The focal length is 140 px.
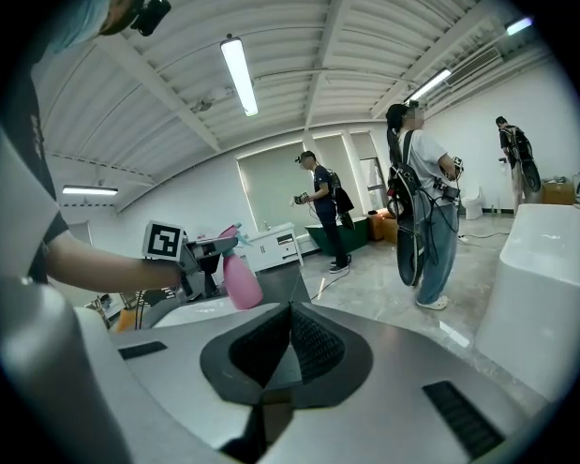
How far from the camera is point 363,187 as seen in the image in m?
3.093

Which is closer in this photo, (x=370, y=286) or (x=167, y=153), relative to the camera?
(x=370, y=286)

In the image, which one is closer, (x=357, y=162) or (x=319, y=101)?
(x=319, y=101)

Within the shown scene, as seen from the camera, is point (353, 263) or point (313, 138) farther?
point (313, 138)

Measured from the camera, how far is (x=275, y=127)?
104.34 inches

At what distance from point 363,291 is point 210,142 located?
3.461 meters

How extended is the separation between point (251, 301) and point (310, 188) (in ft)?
10.280

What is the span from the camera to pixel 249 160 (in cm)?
299.2

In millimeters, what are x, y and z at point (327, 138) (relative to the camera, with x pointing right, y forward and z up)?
(928, 3050, 2311)

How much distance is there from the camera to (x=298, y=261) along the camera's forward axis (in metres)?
2.820

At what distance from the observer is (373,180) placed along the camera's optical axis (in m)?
3.408

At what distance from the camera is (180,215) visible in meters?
2.891

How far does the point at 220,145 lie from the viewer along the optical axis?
260.1 centimetres

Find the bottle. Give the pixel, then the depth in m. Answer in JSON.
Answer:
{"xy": [239, 282], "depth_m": 0.324}

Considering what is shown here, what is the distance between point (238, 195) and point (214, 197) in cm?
58.0

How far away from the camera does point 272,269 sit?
2.784 meters

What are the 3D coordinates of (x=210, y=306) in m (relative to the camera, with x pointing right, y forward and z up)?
(-0.307, 0.468, -0.287)

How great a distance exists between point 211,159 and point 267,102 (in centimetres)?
179.1
